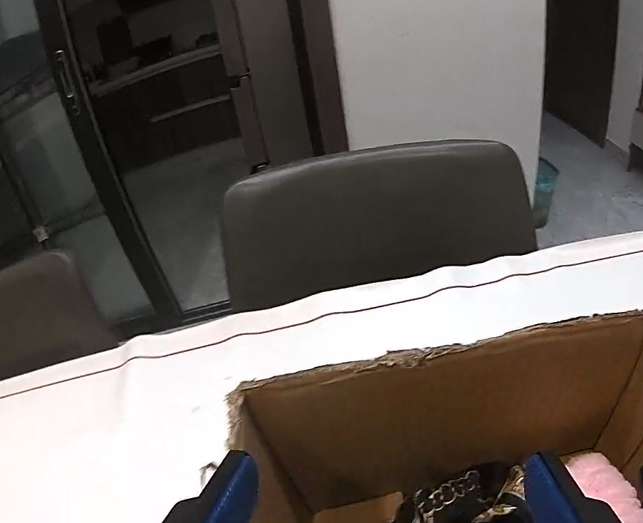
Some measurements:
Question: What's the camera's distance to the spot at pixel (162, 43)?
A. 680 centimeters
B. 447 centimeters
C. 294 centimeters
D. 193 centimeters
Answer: C. 294 centimeters

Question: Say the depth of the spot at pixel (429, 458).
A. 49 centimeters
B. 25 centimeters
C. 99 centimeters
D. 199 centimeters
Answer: B. 25 centimeters

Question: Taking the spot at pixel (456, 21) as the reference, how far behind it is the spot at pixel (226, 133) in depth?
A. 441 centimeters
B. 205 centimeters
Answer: B. 205 centimeters

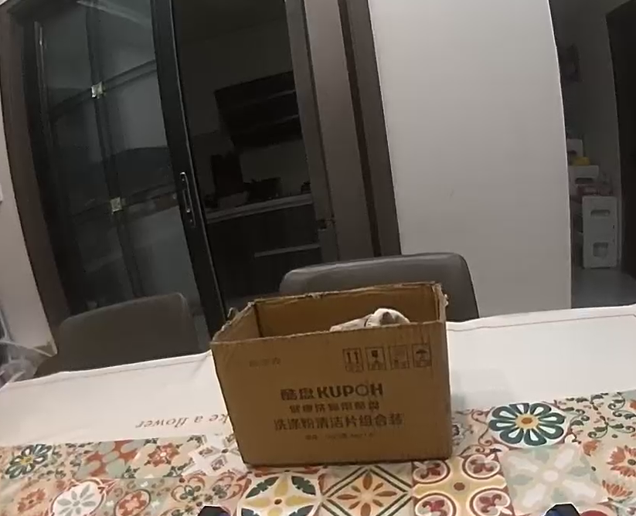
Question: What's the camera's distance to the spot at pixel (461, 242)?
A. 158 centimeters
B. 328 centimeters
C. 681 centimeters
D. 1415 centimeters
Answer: A. 158 centimeters

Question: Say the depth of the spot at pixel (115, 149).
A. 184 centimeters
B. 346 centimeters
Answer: A. 184 centimeters

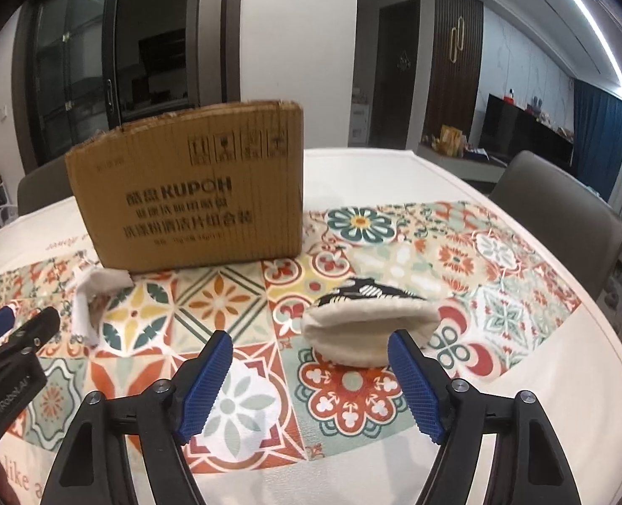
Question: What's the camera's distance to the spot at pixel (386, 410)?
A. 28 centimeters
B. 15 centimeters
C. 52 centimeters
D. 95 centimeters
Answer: B. 15 centimeters

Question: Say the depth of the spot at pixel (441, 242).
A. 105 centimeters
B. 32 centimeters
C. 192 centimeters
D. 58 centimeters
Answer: B. 32 centimeters

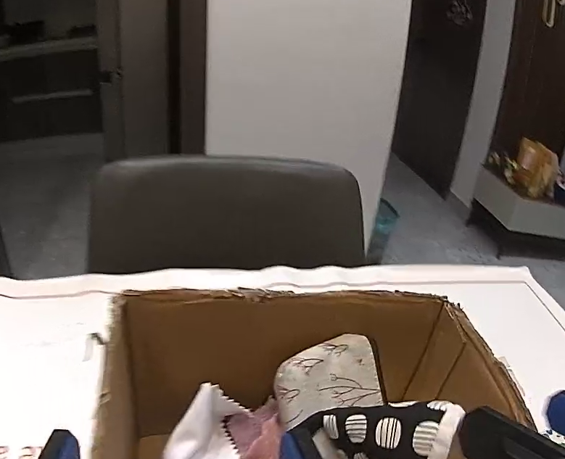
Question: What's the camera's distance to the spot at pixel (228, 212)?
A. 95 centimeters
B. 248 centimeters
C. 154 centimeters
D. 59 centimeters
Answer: D. 59 centimeters

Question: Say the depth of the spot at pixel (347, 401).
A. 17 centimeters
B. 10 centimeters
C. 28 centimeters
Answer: C. 28 centimeters

